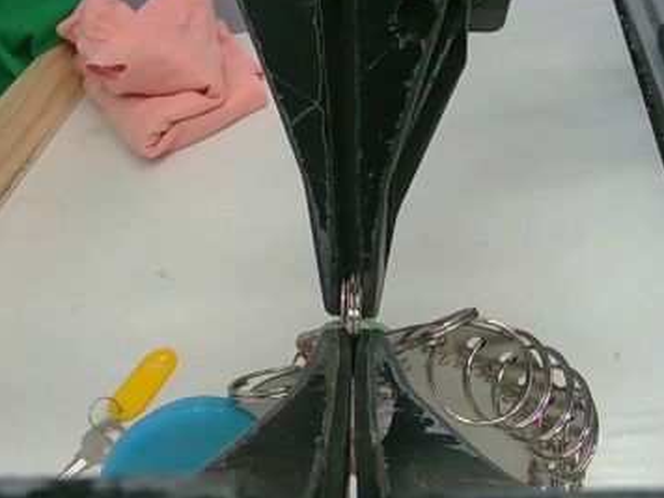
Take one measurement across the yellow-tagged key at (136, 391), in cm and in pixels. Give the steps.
Real span ≈ 4.6 cm
Edges: (117, 418), (168, 349)
Span in pixels = √((168 - 117)² + (418 - 349)²) = 86 px
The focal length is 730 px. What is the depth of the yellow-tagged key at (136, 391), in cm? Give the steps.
Depth = focal length · real span / span in pixels = 730 · 4.6 / 86 = 39.0 cm
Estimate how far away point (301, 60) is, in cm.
13.9
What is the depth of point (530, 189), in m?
0.441
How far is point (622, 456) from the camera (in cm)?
29.6
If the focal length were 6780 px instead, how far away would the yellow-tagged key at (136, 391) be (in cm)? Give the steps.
Depth = focal length · real span / span in pixels = 6780 · 4.6 / 86 = 362.7 cm
